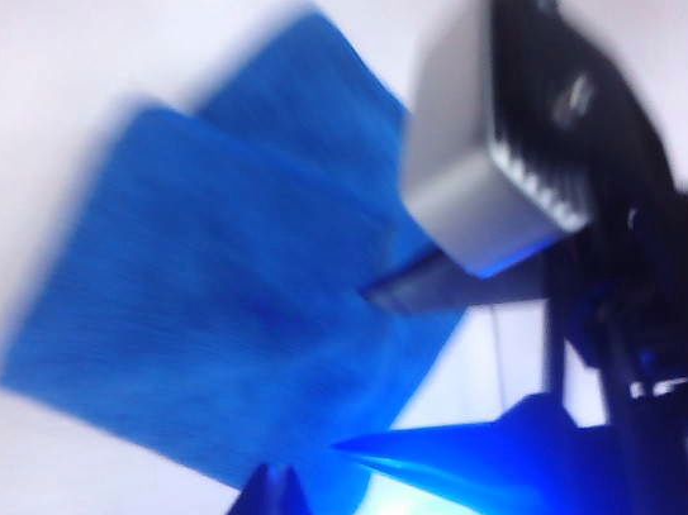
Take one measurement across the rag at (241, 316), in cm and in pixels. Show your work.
Real size ≈ 18.8 cm
Opposite edges: (169, 457), (368, 69)
Size in the image = sqrt((368 - 169)^2 + (457 - 69)^2) = 436 px
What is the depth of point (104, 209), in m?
0.210
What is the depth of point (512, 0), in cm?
10.2
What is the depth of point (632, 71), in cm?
38.7
